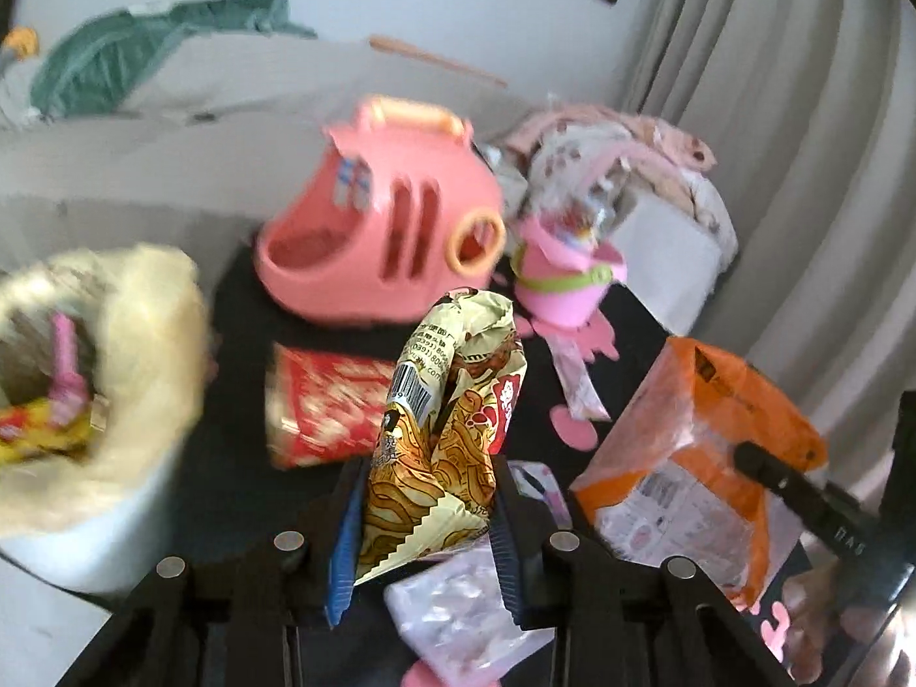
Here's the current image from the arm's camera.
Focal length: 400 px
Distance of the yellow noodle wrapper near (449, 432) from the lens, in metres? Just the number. 0.123
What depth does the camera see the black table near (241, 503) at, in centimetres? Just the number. 19.3
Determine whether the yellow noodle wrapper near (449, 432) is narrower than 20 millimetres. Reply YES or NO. NO
